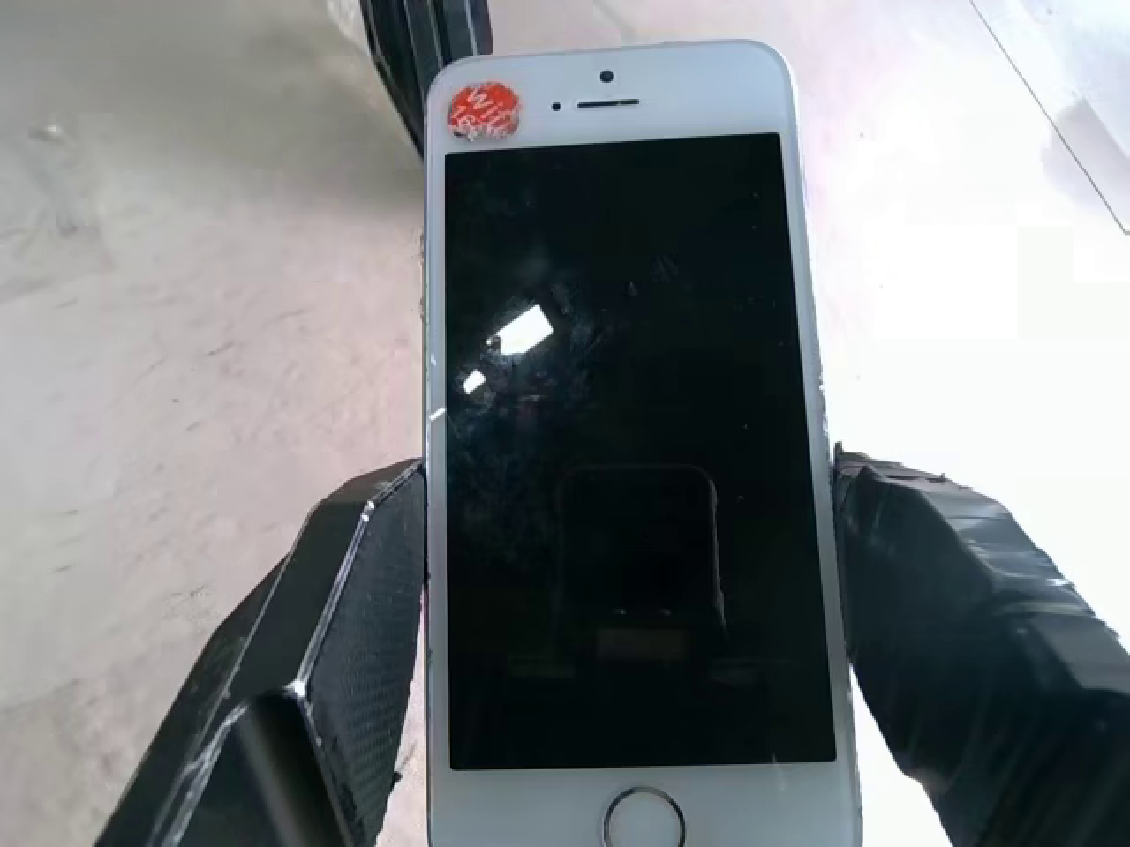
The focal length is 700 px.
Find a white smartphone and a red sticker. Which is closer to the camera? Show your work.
White smartphone: at (638, 662), depth ≈ 8.7 cm
Red sticker: at (484, 110), depth ≈ 10.9 cm
Compare the depths: 8.7 < 10.9
Closer: white smartphone
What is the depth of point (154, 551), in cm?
15.9
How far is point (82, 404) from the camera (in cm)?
16.6
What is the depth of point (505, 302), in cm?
10.1
